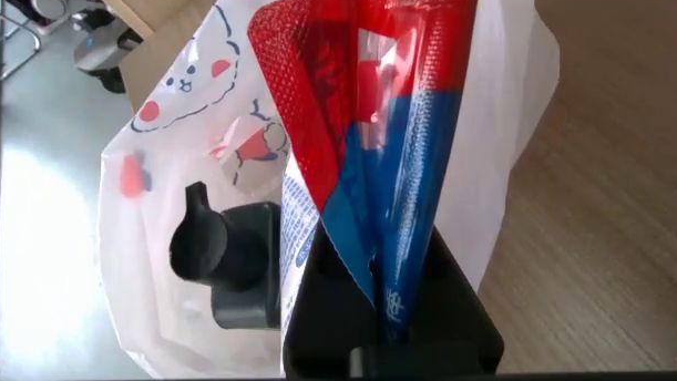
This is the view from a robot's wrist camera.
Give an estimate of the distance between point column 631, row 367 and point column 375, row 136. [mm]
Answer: 219 millimeters.
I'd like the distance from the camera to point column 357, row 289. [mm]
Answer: 70 millimeters.
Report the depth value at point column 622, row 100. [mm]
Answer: 241 millimeters.
